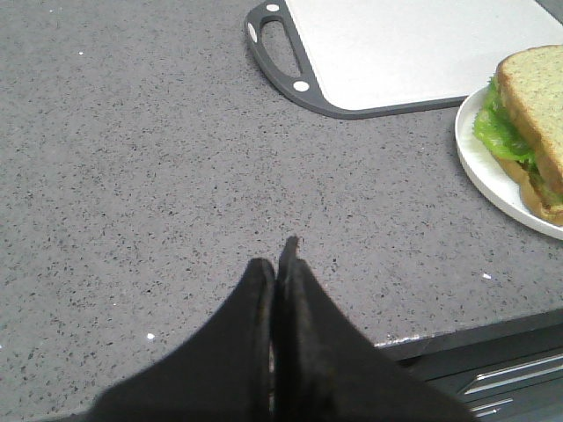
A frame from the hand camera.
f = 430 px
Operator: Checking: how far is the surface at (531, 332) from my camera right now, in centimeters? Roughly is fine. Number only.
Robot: 31
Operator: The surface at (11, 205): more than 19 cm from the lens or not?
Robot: Yes.
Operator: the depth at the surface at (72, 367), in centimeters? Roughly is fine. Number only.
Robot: 26
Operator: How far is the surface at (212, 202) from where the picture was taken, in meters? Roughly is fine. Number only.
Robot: 0.33
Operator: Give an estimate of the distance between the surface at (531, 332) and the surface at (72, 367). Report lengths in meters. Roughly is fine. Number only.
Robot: 0.30
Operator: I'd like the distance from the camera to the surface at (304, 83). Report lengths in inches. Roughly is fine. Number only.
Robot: 16
